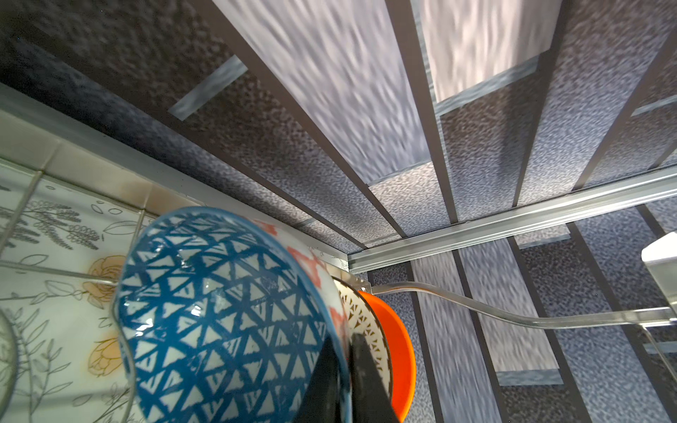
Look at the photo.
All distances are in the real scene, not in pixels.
Euclidean distance pixel (473, 76) to pixel (69, 75): 27.3 centimeters.
direct distance pixel (258, 112)–pixel (289, 100): 2.7 centimeters.
true distance pixel (373, 47) to pixel (253, 164): 14.8 centimeters.
